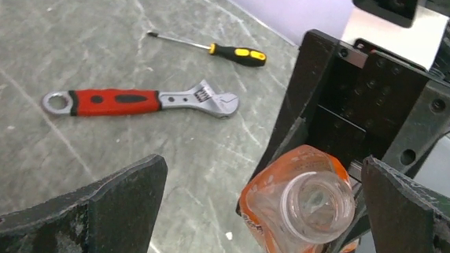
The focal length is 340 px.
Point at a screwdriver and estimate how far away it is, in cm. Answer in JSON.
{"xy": [248, 57], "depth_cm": 58.8}
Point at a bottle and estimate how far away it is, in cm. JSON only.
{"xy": [296, 199], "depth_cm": 15.7}
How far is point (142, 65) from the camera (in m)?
0.496
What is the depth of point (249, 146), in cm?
51.8
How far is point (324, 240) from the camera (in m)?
0.154
